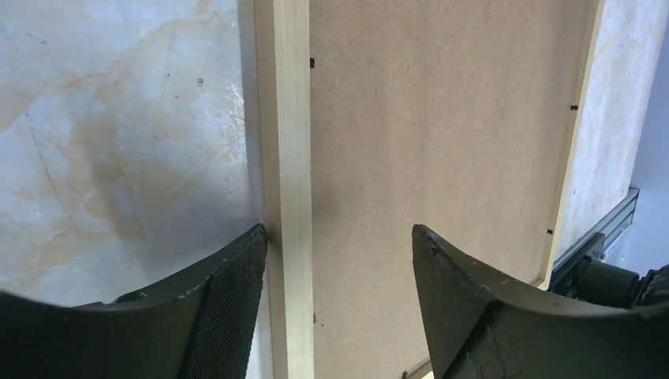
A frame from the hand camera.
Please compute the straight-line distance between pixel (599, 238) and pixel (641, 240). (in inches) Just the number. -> 10.4
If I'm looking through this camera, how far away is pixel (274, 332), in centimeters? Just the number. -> 16.3
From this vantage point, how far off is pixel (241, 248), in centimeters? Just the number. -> 11.3
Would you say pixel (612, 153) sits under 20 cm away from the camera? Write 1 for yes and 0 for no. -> 0
